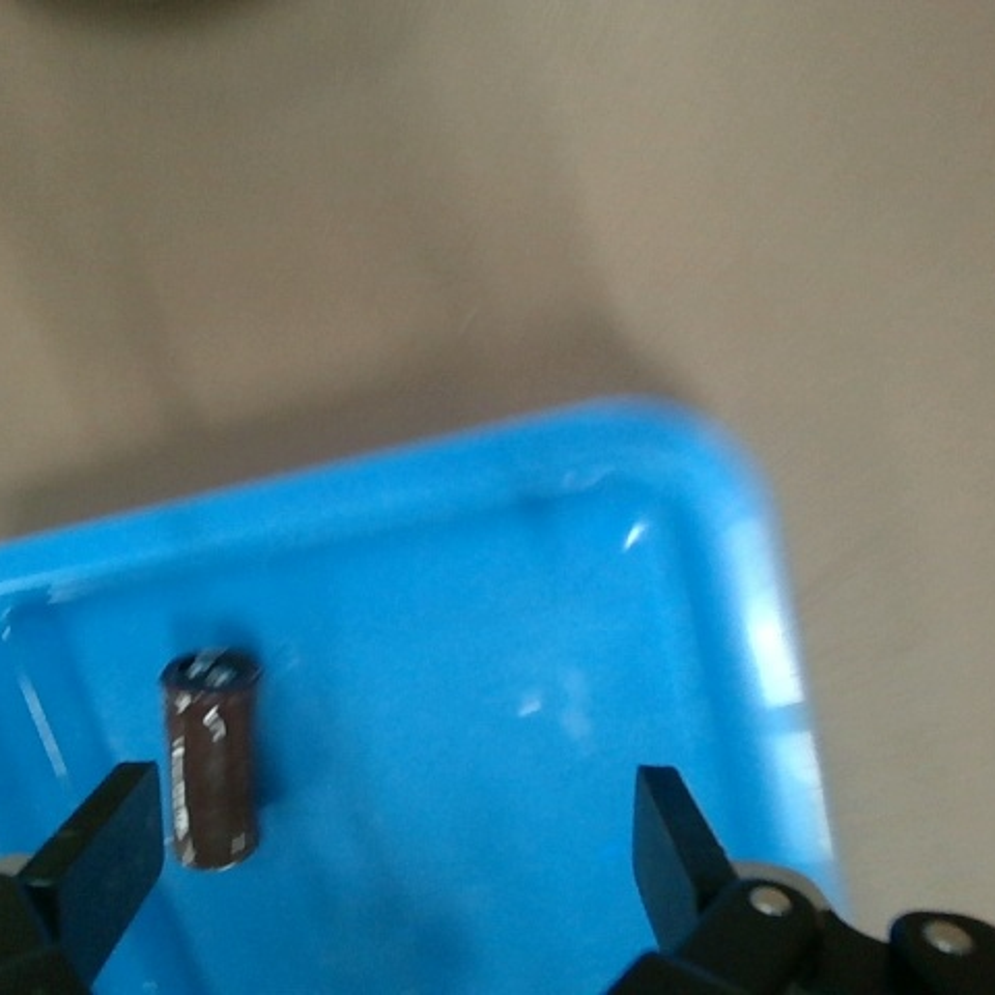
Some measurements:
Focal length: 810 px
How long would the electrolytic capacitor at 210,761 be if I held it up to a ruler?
6.9 cm
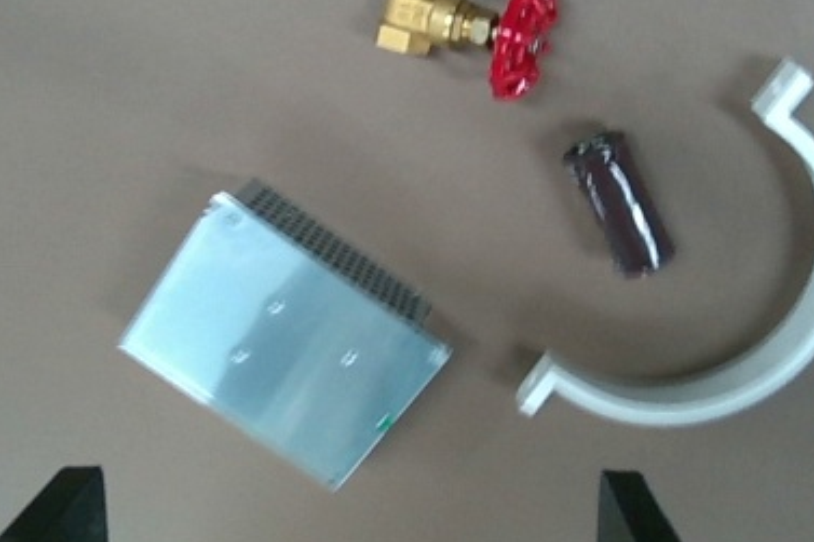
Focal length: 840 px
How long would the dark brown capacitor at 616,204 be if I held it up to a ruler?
6.7 cm
